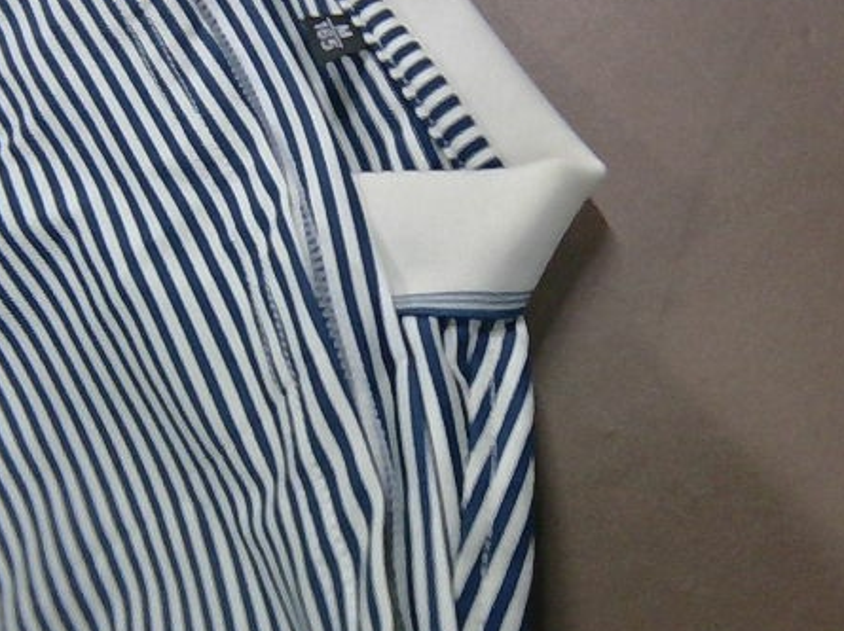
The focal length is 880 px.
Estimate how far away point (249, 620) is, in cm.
22.3
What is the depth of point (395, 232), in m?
0.220
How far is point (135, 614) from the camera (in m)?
0.236
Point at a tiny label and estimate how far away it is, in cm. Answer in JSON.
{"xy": [332, 36], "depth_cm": 24.2}
